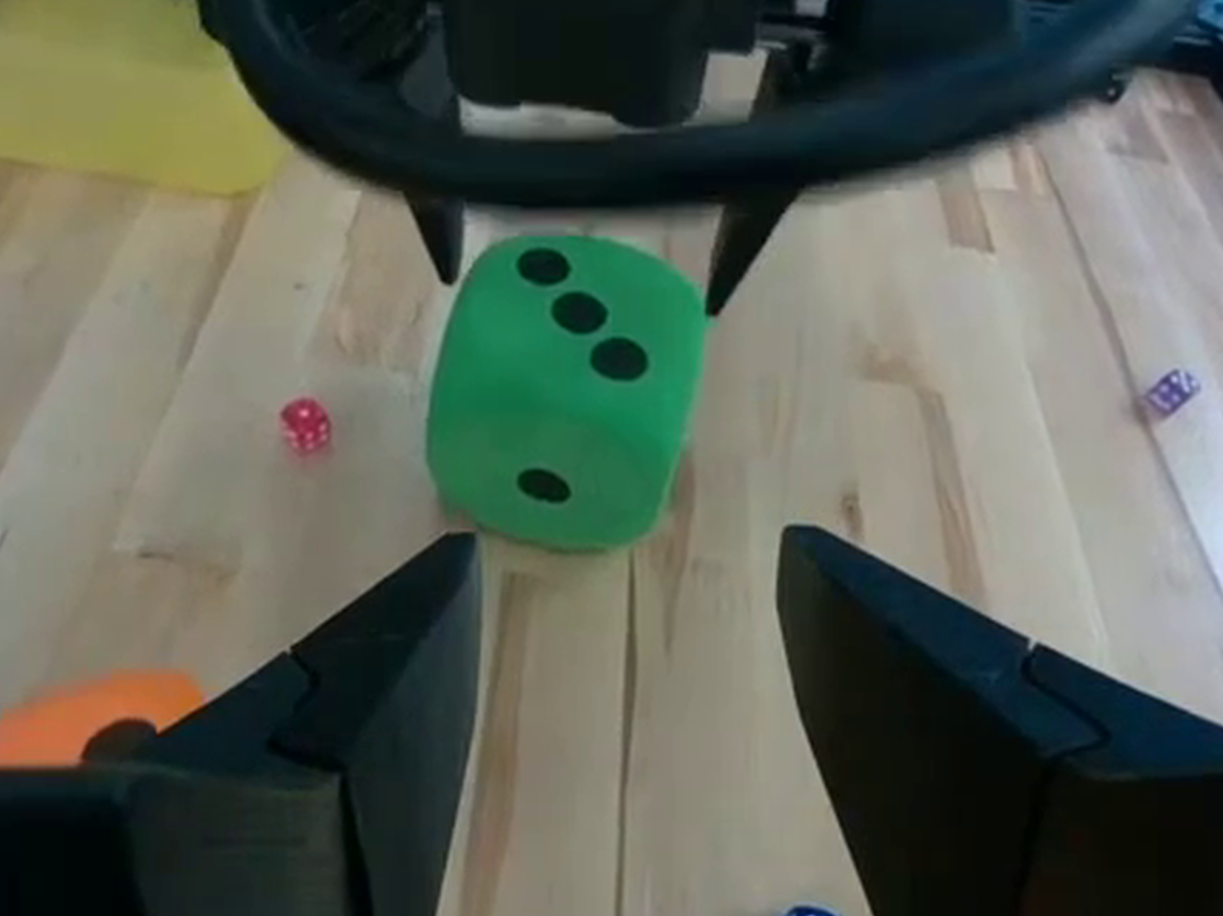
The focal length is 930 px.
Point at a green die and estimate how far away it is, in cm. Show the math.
Pixel: (575, 331)
Edge pixels: (527, 538), (601, 240)
Size in the image = sqrt((601 - 527)^2 + (538 - 240)^2) = 307 px
True size: about 10.1 cm
Depth = focal length * true size / size in the image = 930 * 10.1 / 307 = 30.6 cm
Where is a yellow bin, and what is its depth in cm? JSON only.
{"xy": [38, 61], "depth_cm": 35.4}
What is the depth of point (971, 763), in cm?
6.6
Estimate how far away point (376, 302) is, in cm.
38.4
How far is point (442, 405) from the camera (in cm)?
27.7
